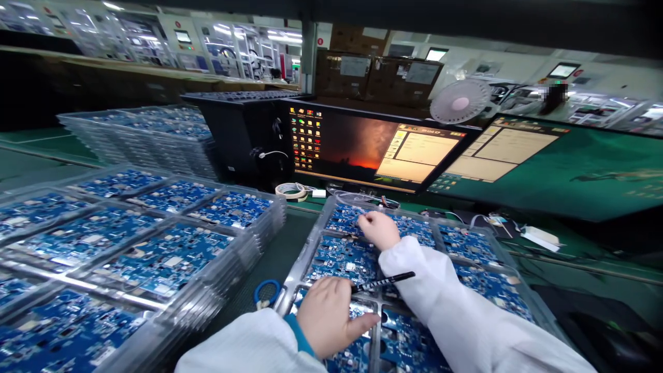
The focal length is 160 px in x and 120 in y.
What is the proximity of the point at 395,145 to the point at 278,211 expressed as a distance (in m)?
0.37

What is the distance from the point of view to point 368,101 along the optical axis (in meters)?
0.72

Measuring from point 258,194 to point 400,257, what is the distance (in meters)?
0.37

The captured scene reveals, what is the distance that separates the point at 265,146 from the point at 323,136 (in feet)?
0.53

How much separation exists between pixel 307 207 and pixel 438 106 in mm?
478

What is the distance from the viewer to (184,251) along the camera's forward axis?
273 mm

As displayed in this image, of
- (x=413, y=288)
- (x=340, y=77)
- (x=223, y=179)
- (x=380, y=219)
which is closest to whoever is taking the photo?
(x=413, y=288)

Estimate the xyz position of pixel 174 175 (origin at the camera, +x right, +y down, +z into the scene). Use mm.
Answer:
(-452, -38, 454)

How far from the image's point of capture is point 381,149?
43.5cm

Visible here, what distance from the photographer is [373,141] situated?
0.42 meters

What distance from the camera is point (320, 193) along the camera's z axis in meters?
0.59

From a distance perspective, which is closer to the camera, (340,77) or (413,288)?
(413,288)

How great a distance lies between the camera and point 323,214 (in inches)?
17.25

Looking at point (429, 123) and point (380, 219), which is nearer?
point (380, 219)

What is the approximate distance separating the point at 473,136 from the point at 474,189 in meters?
0.24

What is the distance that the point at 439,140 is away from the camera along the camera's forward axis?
0.39 meters

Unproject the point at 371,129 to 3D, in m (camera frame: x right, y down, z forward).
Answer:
(0.082, -0.183, 0.398)

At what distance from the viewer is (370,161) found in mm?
476

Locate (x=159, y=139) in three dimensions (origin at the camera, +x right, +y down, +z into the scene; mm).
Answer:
(-529, -184, 486)

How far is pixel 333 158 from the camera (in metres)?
0.49

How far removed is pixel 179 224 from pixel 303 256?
0.845 feet

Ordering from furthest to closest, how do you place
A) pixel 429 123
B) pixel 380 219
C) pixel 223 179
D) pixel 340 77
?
1. pixel 340 77
2. pixel 223 179
3. pixel 429 123
4. pixel 380 219

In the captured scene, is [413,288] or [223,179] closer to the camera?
[413,288]
